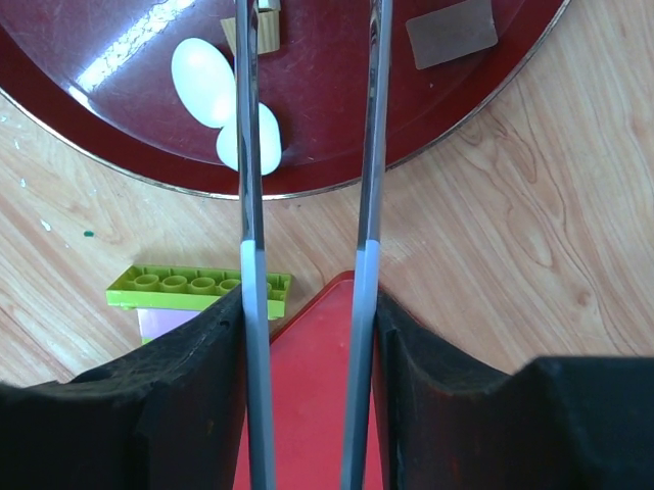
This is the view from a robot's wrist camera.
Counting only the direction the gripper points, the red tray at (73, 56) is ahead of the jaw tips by 0.12 m.
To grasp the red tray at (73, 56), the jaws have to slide left.
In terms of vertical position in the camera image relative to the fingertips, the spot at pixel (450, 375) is further down.
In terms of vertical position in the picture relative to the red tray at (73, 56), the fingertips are further down.
